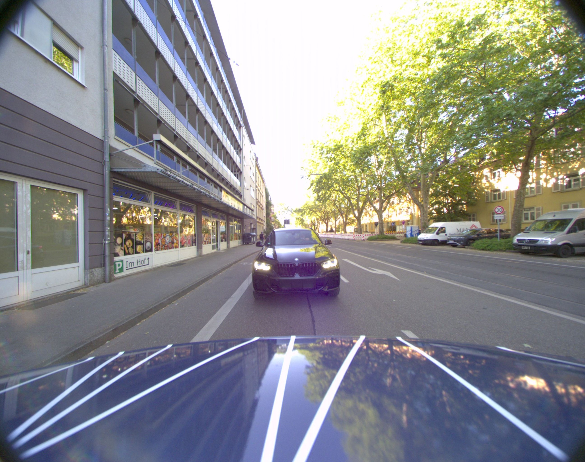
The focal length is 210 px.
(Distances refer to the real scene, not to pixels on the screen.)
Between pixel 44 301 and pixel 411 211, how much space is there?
50.9m

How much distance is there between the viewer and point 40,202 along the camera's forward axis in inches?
171

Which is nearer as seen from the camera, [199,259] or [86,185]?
[86,185]

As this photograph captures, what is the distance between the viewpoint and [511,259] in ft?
36.7

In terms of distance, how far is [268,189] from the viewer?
6178cm

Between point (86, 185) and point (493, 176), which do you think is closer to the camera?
point (86, 185)

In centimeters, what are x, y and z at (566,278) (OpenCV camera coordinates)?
(848, 142, 638)

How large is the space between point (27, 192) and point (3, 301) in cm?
206

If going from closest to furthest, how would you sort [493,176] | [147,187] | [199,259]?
[147,187]
[199,259]
[493,176]

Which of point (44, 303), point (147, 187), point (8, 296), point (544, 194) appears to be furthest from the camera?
point (544, 194)

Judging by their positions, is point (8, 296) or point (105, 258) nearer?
point (8, 296)

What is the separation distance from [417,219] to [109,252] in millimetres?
48312

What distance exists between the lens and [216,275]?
784 centimetres

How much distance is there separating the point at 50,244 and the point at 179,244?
212 inches

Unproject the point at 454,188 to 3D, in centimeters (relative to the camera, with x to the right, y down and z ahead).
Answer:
(2280, -626, 2904)

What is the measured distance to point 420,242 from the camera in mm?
21269

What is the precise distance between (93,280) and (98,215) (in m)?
1.69

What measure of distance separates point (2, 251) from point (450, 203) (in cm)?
3851

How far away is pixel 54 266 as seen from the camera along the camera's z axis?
15.0 ft

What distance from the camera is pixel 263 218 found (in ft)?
162

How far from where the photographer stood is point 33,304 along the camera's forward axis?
13.6ft

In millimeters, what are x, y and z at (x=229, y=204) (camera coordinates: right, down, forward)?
(-4368, -1968, 14090)

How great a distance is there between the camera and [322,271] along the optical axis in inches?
166
